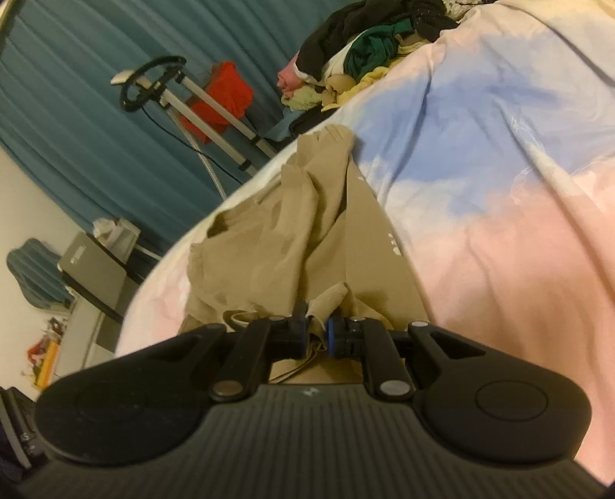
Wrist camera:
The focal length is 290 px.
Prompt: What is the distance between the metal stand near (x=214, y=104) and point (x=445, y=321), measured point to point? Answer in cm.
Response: 108

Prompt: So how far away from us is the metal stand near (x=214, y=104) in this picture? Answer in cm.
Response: 96

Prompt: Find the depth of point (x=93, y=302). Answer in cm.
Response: 96

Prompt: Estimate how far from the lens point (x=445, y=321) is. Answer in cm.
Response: 15

